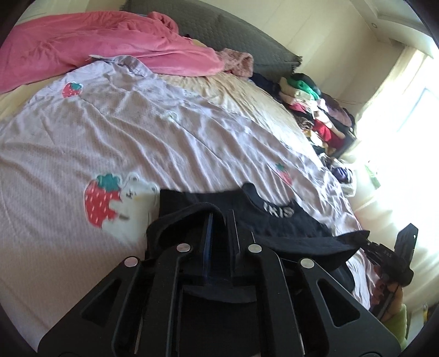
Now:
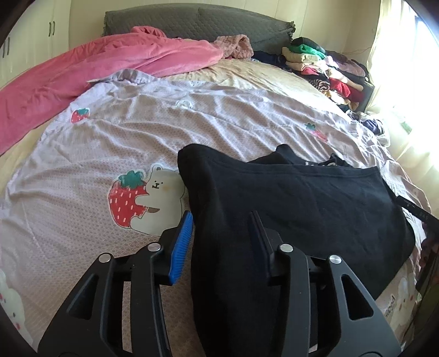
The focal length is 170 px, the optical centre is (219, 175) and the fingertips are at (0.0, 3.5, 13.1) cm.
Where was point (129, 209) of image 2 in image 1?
[102, 211]
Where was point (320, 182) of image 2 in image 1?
[272, 225]
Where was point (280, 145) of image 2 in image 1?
[246, 183]
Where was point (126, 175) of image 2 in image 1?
[104, 176]
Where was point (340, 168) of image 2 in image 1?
[296, 214]
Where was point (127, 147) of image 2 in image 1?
[110, 146]
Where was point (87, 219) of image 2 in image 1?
[62, 209]
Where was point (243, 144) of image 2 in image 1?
[214, 172]
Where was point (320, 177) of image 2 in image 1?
[275, 219]
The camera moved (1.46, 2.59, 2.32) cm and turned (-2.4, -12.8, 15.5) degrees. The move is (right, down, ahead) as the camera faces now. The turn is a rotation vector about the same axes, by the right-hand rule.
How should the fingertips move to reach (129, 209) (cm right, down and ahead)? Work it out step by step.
Same point in image 1: (102, 211)
Lens distortion: too large to triangulate
Depth by eye ≈ 15.6 cm
Right of the camera ≈ -9.3 cm
Down from the camera ≈ 3.6 cm
From the fingertips = (right, down, depth) - fingertips = (-9.3, 3.6, 15.6) - (0.0, 3.5, 13.1) = (-9.3, 0.1, 2.5) cm
Between the fingers? no
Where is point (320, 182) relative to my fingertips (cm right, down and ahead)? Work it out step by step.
Same point in image 1: (272, 225)
Lens distortion: too large to triangulate
Depth by eye ≈ 20.7 cm
Right of the camera ≈ 14.1 cm
Down from the camera ≈ 1.1 cm
From the fingertips = (right, down, depth) - fingertips = (14.1, 1.1, 20.7) - (0.0, 3.5, 13.1) = (14.1, -2.4, 7.6) cm
Between the fingers? no
